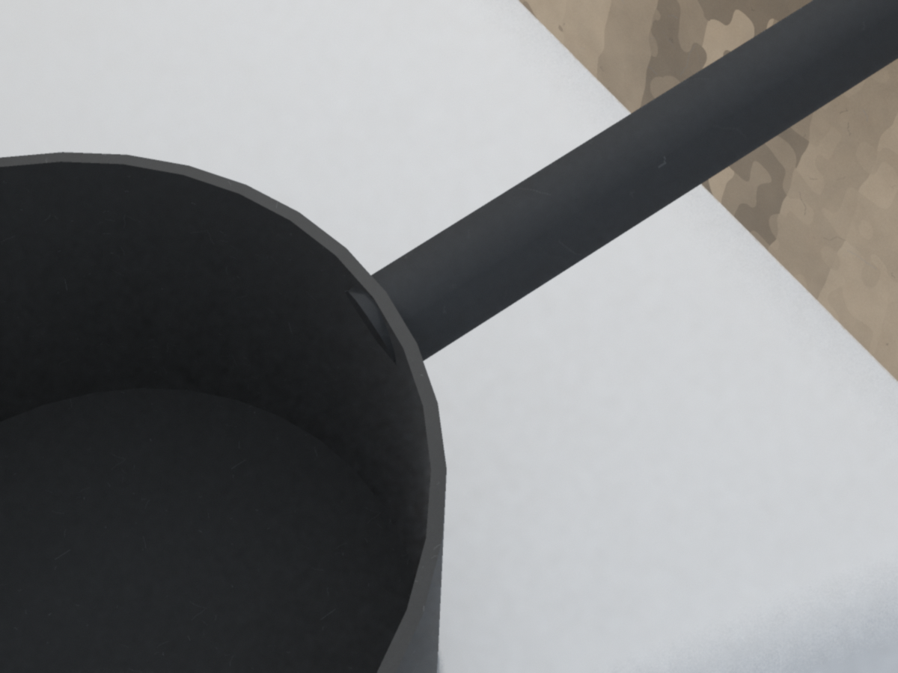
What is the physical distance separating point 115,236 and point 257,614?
0.331 ft

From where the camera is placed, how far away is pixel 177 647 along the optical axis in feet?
1.022

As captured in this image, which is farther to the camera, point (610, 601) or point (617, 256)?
point (617, 256)

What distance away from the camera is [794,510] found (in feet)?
1.109

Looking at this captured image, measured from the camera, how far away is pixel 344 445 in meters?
0.334

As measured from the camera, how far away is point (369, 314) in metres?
0.260

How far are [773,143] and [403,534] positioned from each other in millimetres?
278

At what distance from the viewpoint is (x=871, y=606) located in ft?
1.057

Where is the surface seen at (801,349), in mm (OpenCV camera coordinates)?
(104, 4, 368)

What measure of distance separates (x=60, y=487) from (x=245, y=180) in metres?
0.122

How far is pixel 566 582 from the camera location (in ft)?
1.070

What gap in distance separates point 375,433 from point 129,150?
163 millimetres

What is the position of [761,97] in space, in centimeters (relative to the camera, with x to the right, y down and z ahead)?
(6.8, -5.2, 27.3)

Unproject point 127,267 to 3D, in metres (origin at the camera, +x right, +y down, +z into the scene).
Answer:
(-0.080, -0.017, 0.312)

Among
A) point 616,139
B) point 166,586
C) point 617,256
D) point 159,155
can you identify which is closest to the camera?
point 616,139

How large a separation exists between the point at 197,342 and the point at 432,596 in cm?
13.0

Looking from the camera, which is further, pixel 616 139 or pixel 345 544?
pixel 345 544

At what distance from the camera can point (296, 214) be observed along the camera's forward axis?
0.897ft

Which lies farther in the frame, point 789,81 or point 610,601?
point 610,601

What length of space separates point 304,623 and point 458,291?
0.105 metres

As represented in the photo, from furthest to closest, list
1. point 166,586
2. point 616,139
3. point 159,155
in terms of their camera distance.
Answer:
point 159,155 > point 166,586 > point 616,139

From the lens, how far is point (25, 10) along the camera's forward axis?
45.5 cm

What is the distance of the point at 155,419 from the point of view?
35.0 centimetres
